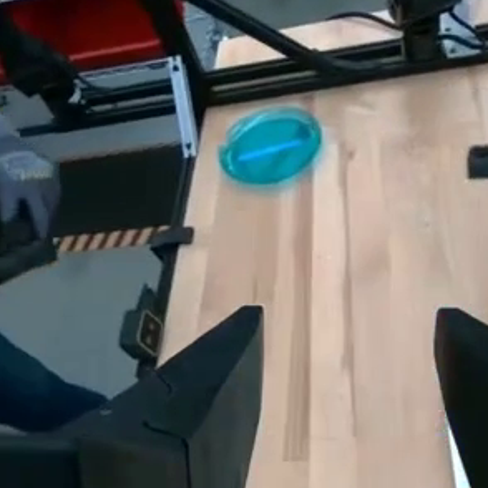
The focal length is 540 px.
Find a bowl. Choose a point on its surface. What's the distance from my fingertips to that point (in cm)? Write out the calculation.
Where the fingertips would meet: at (352, 324), depth ≈ 10.9 cm
Bowl: at (271, 143), depth ≈ 81.7 cm
Forward = object depth - fingertip depth = 81.7 - 10.9 = 70.8 cm
Right of the fingertips ≈ -5.4 cm
Down from the fingertips ≈ -15.4 cm
Straight-line distance = √(forward² + right² + down²) = √(70.8² + (-5.4)² + (-15.4)²) = 72.7 cm
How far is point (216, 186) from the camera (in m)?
0.789
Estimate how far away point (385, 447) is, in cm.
52.0
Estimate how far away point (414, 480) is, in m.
0.496
